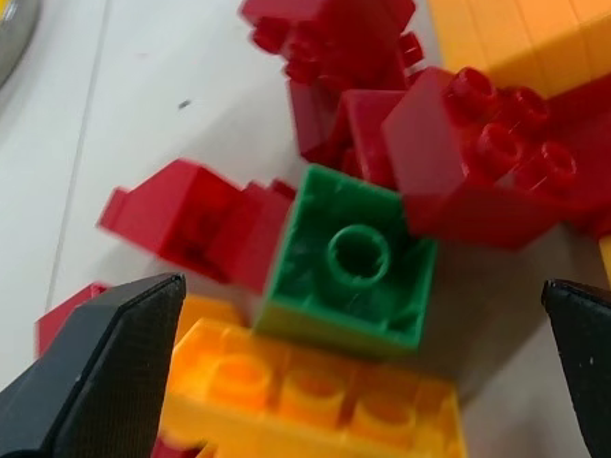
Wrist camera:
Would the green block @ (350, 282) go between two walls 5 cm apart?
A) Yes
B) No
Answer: A
